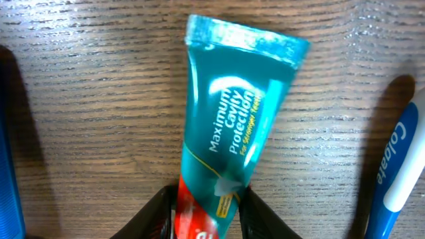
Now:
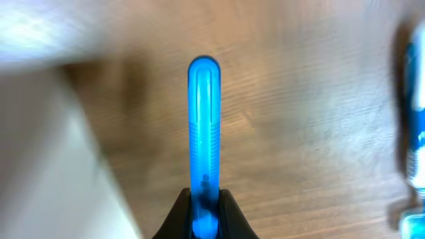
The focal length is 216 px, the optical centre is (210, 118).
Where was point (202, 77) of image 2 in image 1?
moved
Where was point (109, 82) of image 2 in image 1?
out of view
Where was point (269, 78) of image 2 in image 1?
[172, 107]
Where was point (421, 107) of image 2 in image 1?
[394, 209]
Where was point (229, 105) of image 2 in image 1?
[103, 135]
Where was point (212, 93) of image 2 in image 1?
moved
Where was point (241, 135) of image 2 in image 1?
[123, 181]
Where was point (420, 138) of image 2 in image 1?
out of view
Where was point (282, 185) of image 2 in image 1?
out of view
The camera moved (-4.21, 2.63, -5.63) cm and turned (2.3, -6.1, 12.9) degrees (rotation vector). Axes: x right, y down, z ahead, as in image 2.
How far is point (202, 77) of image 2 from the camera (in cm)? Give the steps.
Same point in image 1: it moved, so can't triangulate
Estimated depth ~ 6.6 cm
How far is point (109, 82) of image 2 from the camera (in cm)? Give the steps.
Same point in image 1: out of view, so can't triangulate
Estimated depth ~ 13.6 cm
